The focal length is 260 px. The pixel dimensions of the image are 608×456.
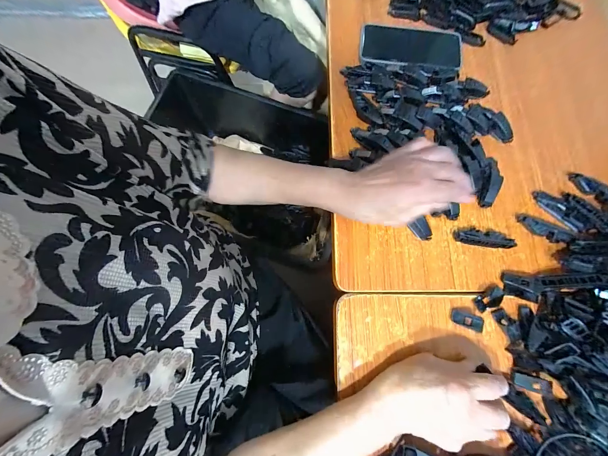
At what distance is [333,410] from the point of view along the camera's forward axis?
11.44 inches

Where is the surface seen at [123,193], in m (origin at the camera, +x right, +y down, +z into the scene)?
(-0.145, -0.028, 0.209)

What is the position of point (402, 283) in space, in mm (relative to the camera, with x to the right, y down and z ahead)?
(131, 74, 343)

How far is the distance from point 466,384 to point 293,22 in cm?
75.2

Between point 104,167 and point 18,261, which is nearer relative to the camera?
point 18,261

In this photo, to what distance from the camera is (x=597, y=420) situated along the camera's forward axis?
0.29 m

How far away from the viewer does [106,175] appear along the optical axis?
0.19m

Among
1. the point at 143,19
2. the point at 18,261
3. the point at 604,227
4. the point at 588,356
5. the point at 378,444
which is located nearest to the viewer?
the point at 18,261

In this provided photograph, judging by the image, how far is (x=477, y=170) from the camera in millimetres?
369

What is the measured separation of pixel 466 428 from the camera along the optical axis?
25.9 centimetres

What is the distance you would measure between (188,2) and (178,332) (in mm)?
670

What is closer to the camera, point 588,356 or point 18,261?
point 18,261

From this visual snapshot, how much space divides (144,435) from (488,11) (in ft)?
2.39

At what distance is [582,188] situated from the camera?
1.241ft

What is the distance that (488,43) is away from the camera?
0.45 meters

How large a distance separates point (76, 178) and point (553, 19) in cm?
75.5

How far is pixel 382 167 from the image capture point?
0.29 metres

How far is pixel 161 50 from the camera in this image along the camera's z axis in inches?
29.98

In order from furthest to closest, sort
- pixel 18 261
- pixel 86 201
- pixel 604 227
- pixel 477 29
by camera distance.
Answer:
1. pixel 477 29
2. pixel 604 227
3. pixel 86 201
4. pixel 18 261

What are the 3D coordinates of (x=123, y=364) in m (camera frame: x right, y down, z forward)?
(-0.123, 0.093, 0.177)

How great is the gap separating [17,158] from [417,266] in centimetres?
38.5

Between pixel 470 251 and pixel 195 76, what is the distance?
838 mm

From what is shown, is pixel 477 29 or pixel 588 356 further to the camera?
pixel 477 29
